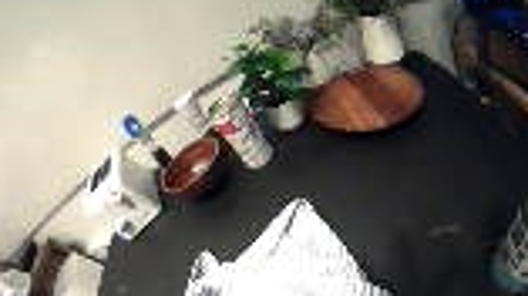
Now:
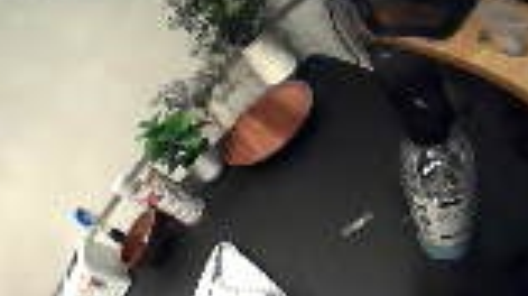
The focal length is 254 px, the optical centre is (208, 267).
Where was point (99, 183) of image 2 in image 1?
[147, 99]
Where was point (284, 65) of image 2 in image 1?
[395, 49]
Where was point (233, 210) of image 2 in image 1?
[312, 169]
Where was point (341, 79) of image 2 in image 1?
[445, 88]
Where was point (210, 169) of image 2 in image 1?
[291, 119]
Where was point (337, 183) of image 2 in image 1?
[431, 184]
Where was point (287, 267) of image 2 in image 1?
[366, 245]
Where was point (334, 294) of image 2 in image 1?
[410, 285]
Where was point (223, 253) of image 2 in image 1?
[299, 210]
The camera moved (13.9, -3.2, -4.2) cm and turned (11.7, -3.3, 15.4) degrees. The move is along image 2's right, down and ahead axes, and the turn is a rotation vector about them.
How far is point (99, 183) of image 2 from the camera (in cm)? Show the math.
In image 1: (147, 99)
Lens distortion: too large to triangulate
Depth by eye ≈ 86.3 cm
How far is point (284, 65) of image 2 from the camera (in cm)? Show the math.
In image 1: (395, 49)
Lens distortion: too large to triangulate
Depth by eye ≈ 52.4 cm
